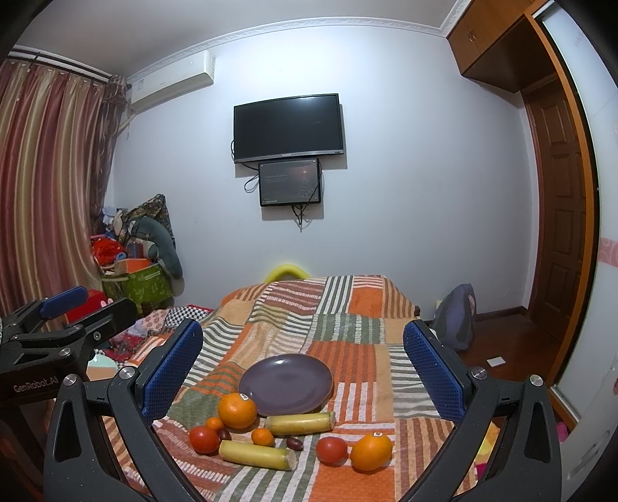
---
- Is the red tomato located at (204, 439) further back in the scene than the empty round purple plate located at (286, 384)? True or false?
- false
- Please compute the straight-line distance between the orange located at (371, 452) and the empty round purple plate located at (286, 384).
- 0.25 m
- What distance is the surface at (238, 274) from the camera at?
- 1.68 m
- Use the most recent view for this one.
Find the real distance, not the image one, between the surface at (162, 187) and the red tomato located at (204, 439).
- 1.87 m
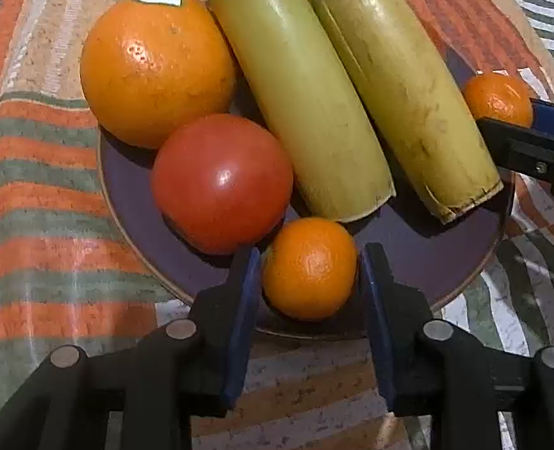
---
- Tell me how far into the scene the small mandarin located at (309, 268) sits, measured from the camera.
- 0.12 m
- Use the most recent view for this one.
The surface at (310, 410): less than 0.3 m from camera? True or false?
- true
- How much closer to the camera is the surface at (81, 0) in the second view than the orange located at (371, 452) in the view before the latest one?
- 0.03 m
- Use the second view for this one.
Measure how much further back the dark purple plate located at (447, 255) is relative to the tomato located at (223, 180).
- 0.03 m
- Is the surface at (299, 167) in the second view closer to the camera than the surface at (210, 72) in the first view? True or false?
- true
